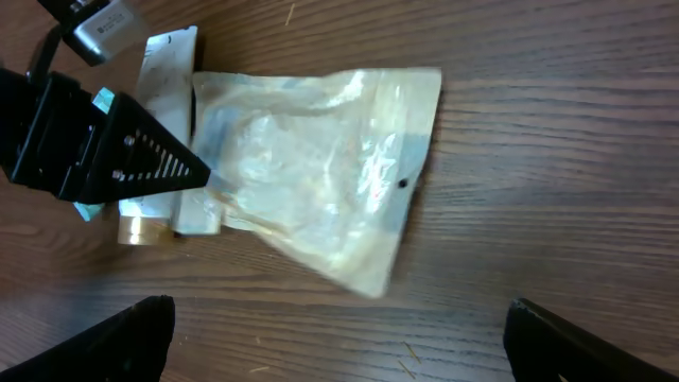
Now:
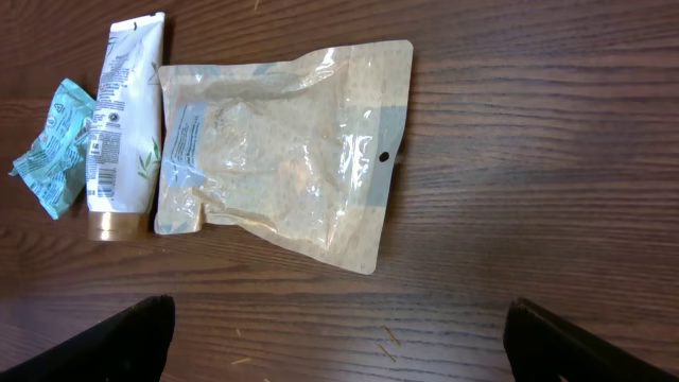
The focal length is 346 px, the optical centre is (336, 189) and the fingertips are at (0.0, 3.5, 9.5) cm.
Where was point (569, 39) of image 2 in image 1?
[601, 61]
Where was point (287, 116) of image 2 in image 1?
[312, 133]
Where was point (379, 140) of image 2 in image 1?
[399, 166]
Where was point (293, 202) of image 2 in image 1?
[310, 217]
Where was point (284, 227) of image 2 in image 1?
[299, 240]
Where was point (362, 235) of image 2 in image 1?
[374, 257]
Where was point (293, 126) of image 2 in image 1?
[317, 144]
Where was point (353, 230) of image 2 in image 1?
[366, 252]
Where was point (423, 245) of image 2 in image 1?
[446, 262]
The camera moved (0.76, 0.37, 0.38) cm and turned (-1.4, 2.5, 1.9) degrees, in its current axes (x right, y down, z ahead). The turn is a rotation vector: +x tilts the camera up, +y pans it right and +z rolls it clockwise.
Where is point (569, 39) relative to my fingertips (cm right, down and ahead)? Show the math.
Match in image 1: (601, 61)
Lens distortion: small
With the camera's turn undone = (601, 61) rotated by (1.4, -2.5, -1.9) degrees = (576, 47)
Shift in y = 47 - 39 = 8 px, too small to triangulate
Depth by eye ≈ 21.4 cm
Right of the camera ≈ 14.6 cm
Down from the camera ≈ -9.4 cm
From the fingertips = (right, down, depth) - fingertips = (14.6, -9.4, 21.4) - (0.0, 3.5, 9.5) = (14.6, -12.9, 11.9) cm
Between the fingers? no
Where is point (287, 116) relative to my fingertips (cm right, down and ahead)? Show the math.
Match in image 1: (312, 133)
Lens distortion: small
With the camera's turn undone = (312, 133) rotated by (1.4, -2.5, -1.9) degrees = (295, 125)
Shift in y = 125 - 116 = 9 px, too small to triangulate
Depth by eye ≈ 27.4 cm
Right of the camera = (x - centre x) * depth / focal length = (287 - 336) * 27.4 / 346 = -3.9 cm
Down from the camera = (y - centre y) * depth / focal length = (116 - 189) * 27.4 / 346 = -5.8 cm
From the fingertips = (right, down, depth) - fingertips = (-3.9, -5.8, 27.4) - (0.0, 3.5, 9.5) = (-3.9, -9.3, 17.9) cm
Between the fingers? no
